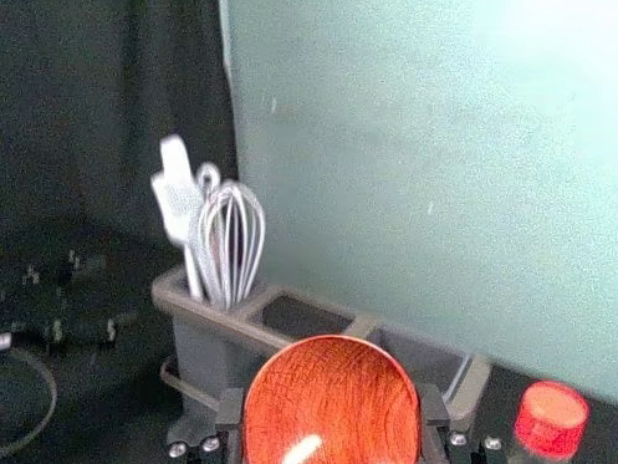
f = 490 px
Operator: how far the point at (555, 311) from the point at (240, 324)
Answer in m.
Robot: About 0.659 metres.
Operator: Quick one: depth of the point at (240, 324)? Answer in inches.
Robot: About 12.7 inches.
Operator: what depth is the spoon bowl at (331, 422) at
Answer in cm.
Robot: About 16.2 centimetres.
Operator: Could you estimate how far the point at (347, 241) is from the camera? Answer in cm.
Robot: About 96.2 centimetres.
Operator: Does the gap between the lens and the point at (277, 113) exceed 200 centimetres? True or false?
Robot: False.
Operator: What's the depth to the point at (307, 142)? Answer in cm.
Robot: About 92.4 centimetres.
